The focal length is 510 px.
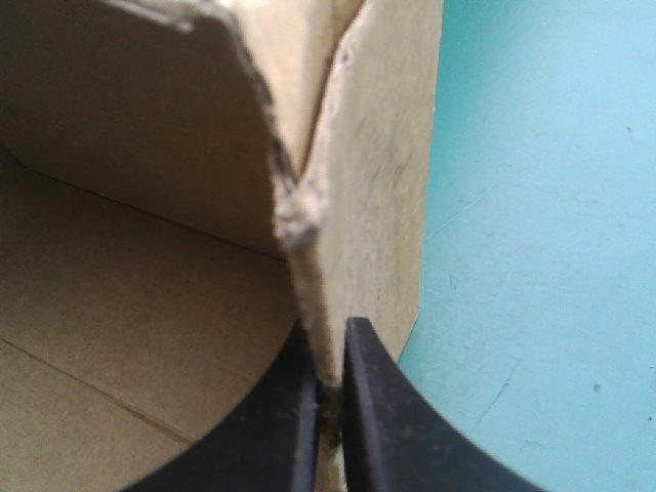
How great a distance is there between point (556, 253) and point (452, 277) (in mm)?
56

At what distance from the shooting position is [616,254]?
26.3 cm

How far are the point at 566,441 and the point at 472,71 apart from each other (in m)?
0.25

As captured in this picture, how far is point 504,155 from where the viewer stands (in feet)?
1.02

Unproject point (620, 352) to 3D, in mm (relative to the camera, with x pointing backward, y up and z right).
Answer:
(-233, -59, 134)

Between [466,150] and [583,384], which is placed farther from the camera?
[466,150]

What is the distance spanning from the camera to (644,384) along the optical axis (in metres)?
0.22

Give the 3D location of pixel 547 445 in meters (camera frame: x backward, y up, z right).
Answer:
(-0.213, -0.093, 0.092)

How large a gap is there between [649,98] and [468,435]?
0.24 m

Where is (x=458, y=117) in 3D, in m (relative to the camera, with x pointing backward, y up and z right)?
(-0.335, 0.069, 0.087)

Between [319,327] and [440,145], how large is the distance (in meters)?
0.25

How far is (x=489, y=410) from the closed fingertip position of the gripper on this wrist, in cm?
13.3

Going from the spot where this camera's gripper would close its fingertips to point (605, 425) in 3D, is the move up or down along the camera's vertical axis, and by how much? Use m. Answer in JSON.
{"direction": "down", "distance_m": 0.054}

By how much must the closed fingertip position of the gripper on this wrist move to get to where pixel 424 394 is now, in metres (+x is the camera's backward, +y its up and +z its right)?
(-0.109, -0.046, 0.043)

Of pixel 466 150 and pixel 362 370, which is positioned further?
pixel 466 150

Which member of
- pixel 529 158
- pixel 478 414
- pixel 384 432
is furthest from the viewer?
pixel 529 158

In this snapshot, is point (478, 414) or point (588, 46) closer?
point (478, 414)

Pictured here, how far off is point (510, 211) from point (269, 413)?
239mm

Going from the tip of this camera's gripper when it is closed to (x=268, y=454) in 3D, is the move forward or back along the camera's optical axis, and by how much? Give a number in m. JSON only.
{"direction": "back", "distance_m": 0.055}

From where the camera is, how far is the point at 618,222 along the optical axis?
0.898 ft

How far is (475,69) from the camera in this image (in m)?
0.36

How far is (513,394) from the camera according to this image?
22.7 cm

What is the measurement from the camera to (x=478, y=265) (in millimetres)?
268

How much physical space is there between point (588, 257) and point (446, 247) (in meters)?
0.07

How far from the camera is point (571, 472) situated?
20.6cm

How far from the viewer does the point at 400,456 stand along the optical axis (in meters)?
0.07

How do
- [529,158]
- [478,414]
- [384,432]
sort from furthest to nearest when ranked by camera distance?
[529,158], [478,414], [384,432]
